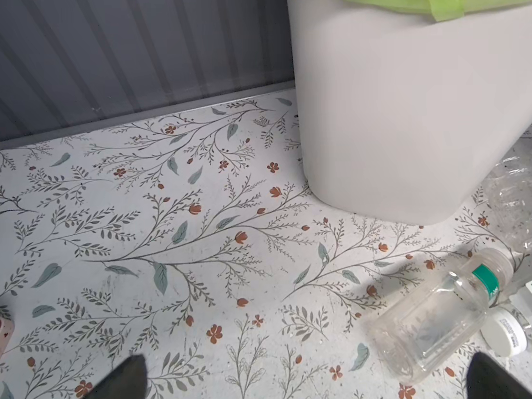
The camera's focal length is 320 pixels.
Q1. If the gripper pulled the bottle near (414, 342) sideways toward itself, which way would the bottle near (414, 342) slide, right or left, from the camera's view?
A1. left

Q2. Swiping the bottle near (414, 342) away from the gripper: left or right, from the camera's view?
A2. right

